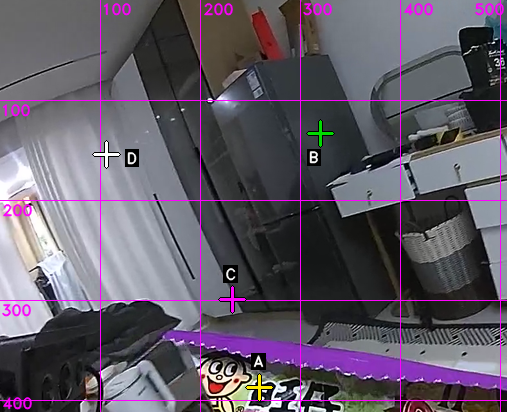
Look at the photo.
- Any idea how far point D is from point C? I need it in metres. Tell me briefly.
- About 1.95m, straight-line.
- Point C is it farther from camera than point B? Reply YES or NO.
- YES
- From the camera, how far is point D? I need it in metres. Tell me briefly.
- 3.82m.
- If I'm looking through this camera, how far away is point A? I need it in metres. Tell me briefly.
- Close to 0.09m.
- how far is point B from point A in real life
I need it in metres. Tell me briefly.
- About 2.32m, straight-line.
